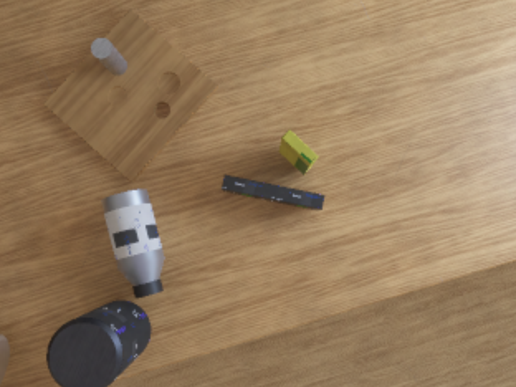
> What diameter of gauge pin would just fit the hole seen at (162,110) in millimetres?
18 millimeters
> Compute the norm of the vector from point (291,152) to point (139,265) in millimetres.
189 millimeters
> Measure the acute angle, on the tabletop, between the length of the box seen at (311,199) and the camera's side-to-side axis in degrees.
12°
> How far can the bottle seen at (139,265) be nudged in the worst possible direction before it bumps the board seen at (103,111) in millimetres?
14 millimeters
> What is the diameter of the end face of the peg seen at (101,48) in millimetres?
21 millimeters
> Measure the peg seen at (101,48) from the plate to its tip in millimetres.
57 millimeters
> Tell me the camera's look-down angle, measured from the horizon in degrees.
86°
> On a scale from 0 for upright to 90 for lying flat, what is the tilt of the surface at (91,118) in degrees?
90°
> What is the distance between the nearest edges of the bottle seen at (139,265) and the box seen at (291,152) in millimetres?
147 millimeters
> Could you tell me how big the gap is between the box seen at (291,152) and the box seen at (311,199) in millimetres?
21 millimeters
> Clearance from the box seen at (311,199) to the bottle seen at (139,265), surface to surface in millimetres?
78 millimeters
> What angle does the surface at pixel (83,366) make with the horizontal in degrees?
0°
